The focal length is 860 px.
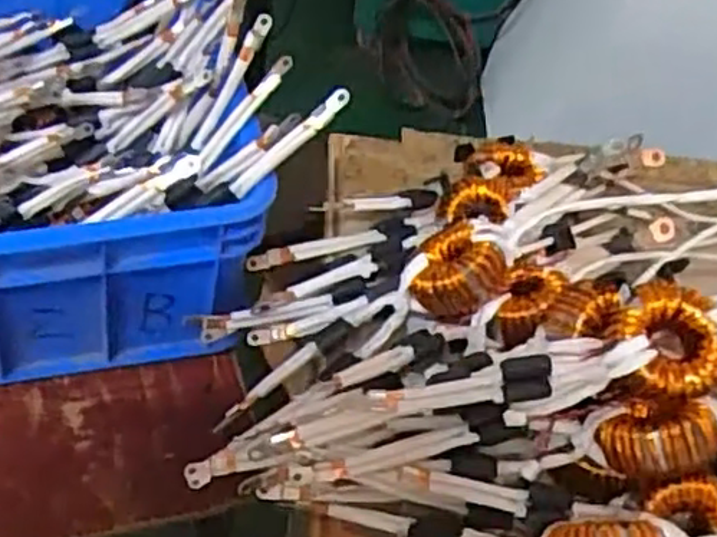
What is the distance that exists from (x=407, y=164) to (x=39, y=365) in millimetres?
416

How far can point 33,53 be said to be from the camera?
2.835ft

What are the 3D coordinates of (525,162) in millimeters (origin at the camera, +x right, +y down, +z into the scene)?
(164, -105, 867)

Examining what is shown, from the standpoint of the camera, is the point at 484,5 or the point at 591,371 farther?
the point at 484,5

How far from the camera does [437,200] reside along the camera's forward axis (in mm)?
810

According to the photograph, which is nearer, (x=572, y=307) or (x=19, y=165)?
(x=572, y=307)

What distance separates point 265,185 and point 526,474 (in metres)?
0.296

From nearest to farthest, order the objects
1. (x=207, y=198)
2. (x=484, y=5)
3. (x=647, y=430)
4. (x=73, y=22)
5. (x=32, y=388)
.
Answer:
(x=647, y=430) < (x=207, y=198) < (x=32, y=388) < (x=73, y=22) < (x=484, y=5)

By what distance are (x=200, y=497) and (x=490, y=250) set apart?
31.9 cm

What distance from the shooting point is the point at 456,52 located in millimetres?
2080

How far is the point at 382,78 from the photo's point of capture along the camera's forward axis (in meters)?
2.227

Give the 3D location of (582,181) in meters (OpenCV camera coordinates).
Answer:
(0.188, -0.074, 0.744)

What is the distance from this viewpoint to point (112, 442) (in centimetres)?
74.5

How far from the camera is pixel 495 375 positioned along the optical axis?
0.589m

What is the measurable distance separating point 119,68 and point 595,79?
1.220 m

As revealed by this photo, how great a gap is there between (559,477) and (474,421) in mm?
97

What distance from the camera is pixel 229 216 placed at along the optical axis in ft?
2.205

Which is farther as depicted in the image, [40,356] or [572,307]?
[40,356]

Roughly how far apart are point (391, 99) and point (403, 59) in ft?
0.381

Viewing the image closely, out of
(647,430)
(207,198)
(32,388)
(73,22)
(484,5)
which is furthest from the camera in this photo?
(484,5)

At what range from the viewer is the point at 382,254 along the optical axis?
767 millimetres

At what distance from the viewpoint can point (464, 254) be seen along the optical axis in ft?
2.190

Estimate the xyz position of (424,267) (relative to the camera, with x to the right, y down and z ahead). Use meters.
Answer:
(0.052, -0.001, 0.693)
